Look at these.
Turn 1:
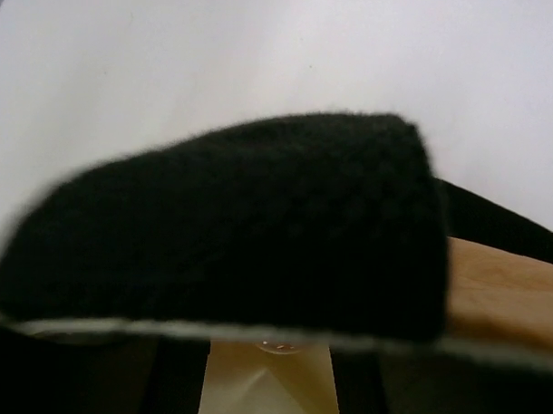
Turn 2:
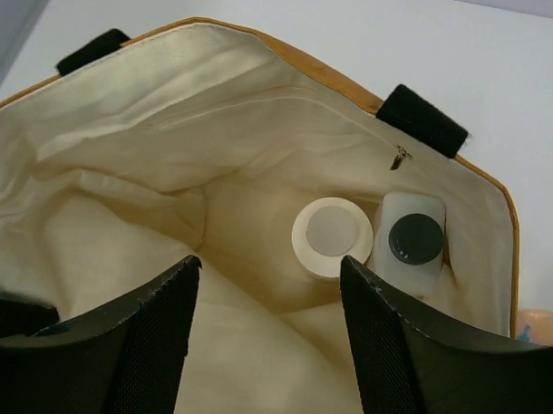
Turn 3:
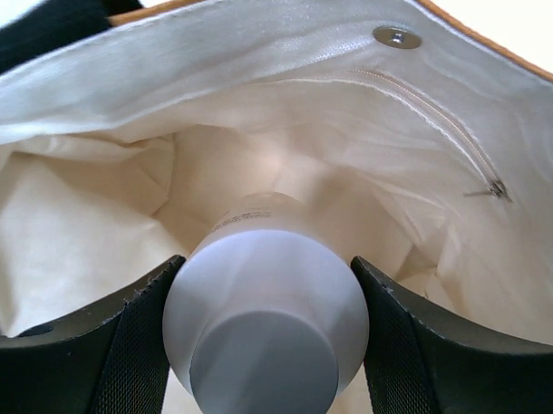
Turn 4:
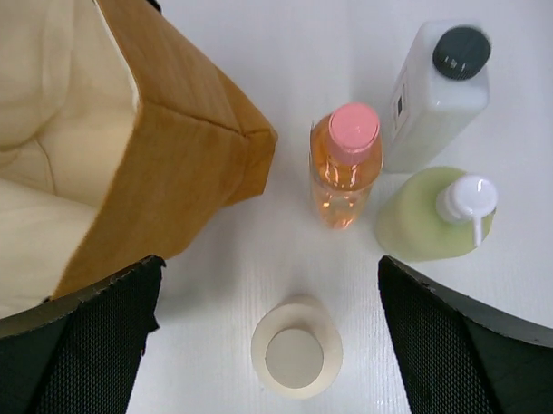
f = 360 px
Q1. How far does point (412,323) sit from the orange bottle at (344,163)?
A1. 13.2 cm

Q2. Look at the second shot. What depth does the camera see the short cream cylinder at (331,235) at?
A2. 27.6 cm

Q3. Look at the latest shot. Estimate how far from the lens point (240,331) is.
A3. 38.5 cm

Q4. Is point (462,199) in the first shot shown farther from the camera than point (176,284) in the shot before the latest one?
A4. Yes

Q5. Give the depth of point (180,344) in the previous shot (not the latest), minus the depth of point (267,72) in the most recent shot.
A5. -33.7 cm

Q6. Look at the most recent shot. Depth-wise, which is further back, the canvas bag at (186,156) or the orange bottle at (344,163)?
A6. The orange bottle

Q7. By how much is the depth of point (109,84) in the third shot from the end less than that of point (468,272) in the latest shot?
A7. 19.7 cm

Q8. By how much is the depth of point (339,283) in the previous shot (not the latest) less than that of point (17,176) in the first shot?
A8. 26.4 cm

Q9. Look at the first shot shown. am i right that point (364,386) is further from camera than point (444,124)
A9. No

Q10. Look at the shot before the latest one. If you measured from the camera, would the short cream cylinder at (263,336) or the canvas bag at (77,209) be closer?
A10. The short cream cylinder

